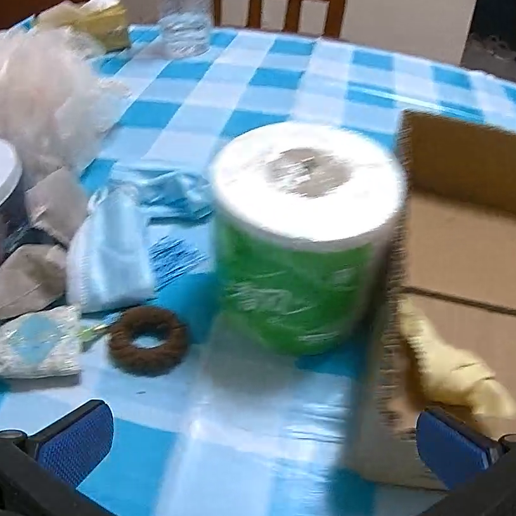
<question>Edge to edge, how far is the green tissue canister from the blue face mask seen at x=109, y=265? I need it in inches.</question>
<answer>1.7in</answer>
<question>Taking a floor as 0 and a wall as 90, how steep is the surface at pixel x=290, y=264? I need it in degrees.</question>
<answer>88°</answer>
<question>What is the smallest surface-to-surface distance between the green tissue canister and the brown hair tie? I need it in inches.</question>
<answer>0.9in</answer>
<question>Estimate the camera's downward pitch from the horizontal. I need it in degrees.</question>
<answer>47°</answer>
